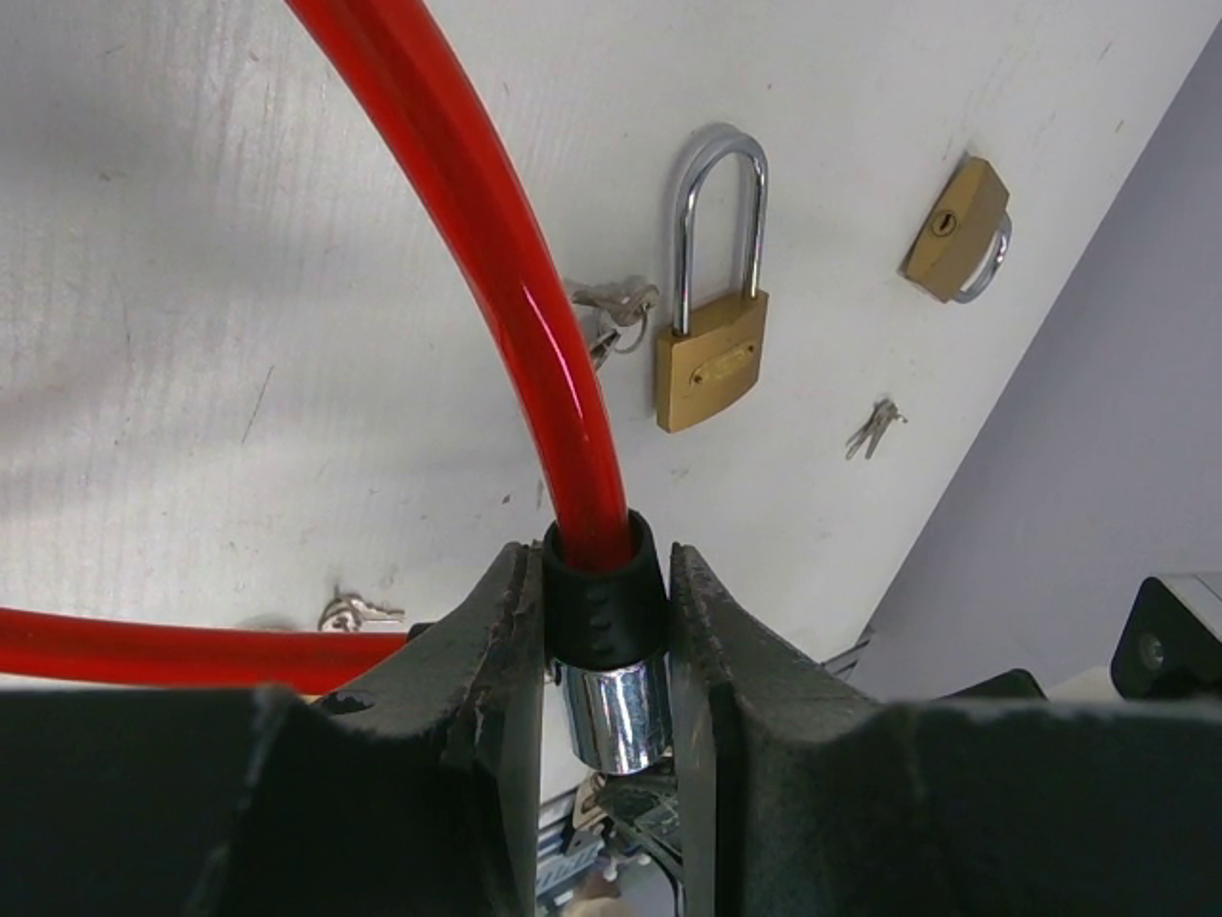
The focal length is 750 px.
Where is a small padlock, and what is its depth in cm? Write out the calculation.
Location: (711, 352)
Edges: (701, 421), (733, 128)
Apparent size = √((733 − 701)² + (421 − 128)²) = 295 px
True size ≈ 11.5 cm
Distance = focal length × true size ÷ apparent size = 750 × 11.5 ÷ 295 = 29.2 cm
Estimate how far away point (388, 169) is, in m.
0.193
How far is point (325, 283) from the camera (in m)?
0.198
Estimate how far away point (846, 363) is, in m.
0.414
